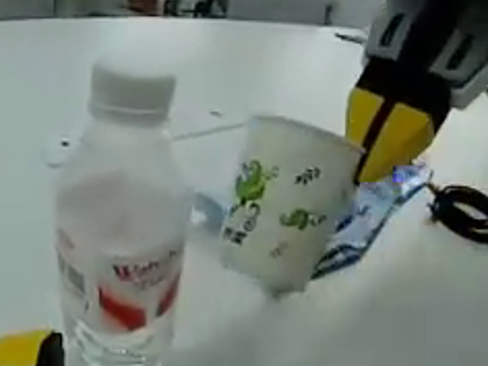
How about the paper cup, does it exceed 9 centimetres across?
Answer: no
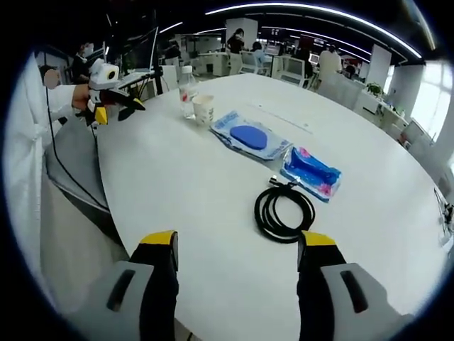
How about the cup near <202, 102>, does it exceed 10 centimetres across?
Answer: no
